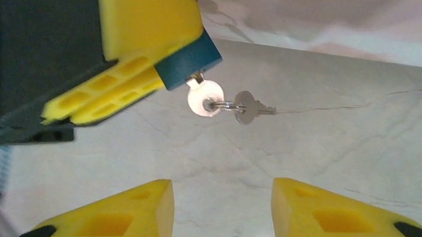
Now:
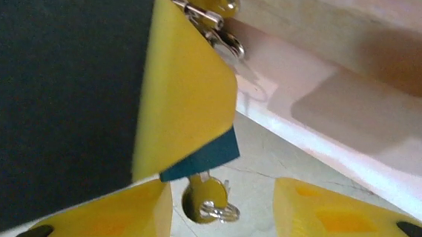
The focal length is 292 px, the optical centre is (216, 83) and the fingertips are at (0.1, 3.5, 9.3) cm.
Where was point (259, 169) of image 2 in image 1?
[317, 105]
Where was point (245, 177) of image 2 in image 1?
[305, 115]
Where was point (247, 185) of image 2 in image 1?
[310, 123]
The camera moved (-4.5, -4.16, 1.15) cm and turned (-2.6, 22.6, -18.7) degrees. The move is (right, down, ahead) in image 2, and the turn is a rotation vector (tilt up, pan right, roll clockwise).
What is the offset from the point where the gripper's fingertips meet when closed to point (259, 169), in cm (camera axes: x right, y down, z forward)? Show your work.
Same point in image 1: (317, 105)
Lens distortion: small
Corrected for the turn = (317, 105) rotated by (2.6, -22.6, 18.7) degrees = (190, 102)
Parallax in x = 190 - 259 = -69 px
Pixels from centre = 190 - 216 = -26 px
Depth = (focal length * move right - pixels from centre * move ahead) / parallax = (292 * (-4.5) - (-26) * 1.15) / (-69) = (-1314 - (-29.9)) / (-69) = -1284.1 / (-69) = 18.6 cm
Right of the camera = (x - centre x) * depth / focal length = (259 - 216) * 18.6 / 292 = 2.7 cm
Down from the camera = (y - centre y) * depth / focal length = (169 - 83) * 18.6 / 292 = 5.5 cm
Offset = (right, down, depth) - fingertips = (2.7, 5.5, 18.6) - (0.1, 3.5, 9.3) = (2.6, 2.0, 9.3) cm
Would the fingertips close on that exact spot? no
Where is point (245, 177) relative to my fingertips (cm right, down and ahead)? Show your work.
Same point in image 1: (305, 115)
Lens distortion: small
Corrected for the turn = (305, 115) rotated by (2.6, -22.6, 18.7) degrees = (177, 108)
Parallax in y = 108 - 177 = -69 px
Pixels from centre = 108 - 83 = 25 px
Depth = (focal length * move down - pixels from centre * move ahead) / parallax = (292 * (-4.16) - 25 * 1.15) / (-69) = (-1214.72 - 28.75) / (-69) = -1243.47 / (-69) = 18.0 cm
Right of the camera = (x - centre x) * depth / focal length = (245 - 216) * 18.0 / 292 = 1.8 cm
Down from the camera = (y - centre y) * depth / focal length = (177 - 83) * 18.0 / 292 = 5.8 cm
Offset = (right, down, depth) - fingertips = (1.8, 5.8, 18.0) - (0.1, 3.5, 9.3) = (1.7, 2.3, 8.7) cm
Would the fingertips close on that exact spot? no
